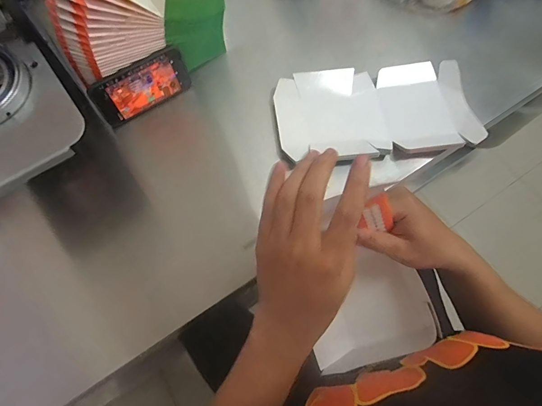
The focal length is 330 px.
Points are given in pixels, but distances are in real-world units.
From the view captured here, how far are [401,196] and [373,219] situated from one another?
3.9cm

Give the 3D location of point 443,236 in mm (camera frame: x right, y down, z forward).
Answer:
(178, 35, 343)

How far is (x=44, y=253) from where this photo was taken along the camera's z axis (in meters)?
0.606

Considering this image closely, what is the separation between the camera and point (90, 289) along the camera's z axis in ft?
2.196

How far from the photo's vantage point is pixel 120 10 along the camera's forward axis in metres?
0.449

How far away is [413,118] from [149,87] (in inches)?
17.38

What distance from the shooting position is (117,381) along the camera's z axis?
1002 mm

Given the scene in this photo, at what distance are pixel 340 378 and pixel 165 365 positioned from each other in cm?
90.7

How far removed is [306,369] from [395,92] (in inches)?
17.96

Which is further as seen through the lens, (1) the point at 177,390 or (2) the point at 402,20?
(1) the point at 177,390

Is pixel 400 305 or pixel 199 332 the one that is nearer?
pixel 400 305

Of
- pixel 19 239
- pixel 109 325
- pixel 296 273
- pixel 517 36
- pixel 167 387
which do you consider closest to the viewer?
pixel 296 273

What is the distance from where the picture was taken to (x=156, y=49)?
525 mm

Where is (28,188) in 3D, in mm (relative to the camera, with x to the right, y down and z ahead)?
(-429, -26, 587)

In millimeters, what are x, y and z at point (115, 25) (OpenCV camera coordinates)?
(-216, -248, 464)

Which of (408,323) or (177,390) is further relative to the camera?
(177,390)

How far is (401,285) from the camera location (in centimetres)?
39.9

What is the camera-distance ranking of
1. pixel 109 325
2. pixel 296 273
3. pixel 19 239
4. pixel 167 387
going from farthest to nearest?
pixel 167 387 → pixel 109 325 → pixel 19 239 → pixel 296 273

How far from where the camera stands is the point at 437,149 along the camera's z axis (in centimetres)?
51.3

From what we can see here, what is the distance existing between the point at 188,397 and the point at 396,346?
0.943m

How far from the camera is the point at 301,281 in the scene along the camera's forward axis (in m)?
0.245

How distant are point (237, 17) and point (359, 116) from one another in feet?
1.812

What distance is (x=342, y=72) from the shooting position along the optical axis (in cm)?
56.7
